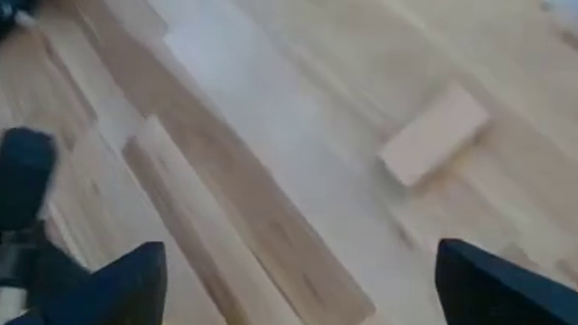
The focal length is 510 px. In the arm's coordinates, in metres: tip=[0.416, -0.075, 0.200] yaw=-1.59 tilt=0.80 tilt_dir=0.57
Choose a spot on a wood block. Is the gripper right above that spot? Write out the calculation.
Wood block: pixel (435, 138)
Going straight down, the gripper lands at: (463, 298)
Gap right in the image ≈ -0.003 m
Gap up in the image ≈ 0.090 m
Image right, in the arm's axes = (cos(yaw), sin(yaw)) = (cos(-1.59), sin(-1.59)) = (-0.019, -1.000)
Image up, in the arm's axes = (-sin(yaw), cos(yaw)) = (1.000, -0.019)
Move = gap right × image right + gap up × image up = -0.003 × (-0.019, -1.000) + 0.090 × (1.000, -0.019) = (0.090, 0.001) m
Target = tip + move = (0.416, -0.075) + (0.090, 0.001) = (0.506, -0.074) m
Distance to move = √(0.090² + 0.001²) = 0.090 m
Lined up (within 0.02 m)? 0.090 ≥ 0.02, so no
